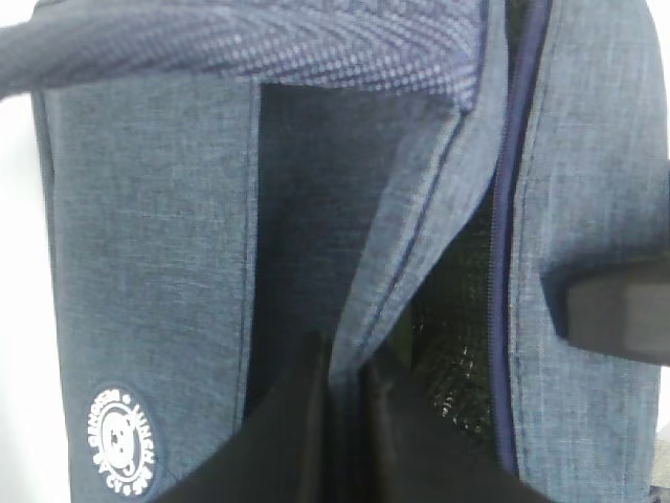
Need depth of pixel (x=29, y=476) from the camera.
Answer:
Around 8.8 in.
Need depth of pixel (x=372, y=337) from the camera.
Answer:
Around 3.8 in.
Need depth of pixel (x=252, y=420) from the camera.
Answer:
Around 3.2 in.
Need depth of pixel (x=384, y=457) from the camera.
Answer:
Around 2.8 in.
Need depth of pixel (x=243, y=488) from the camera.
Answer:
Around 2.5 in.
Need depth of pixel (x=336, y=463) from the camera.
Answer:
Around 3.8 in.
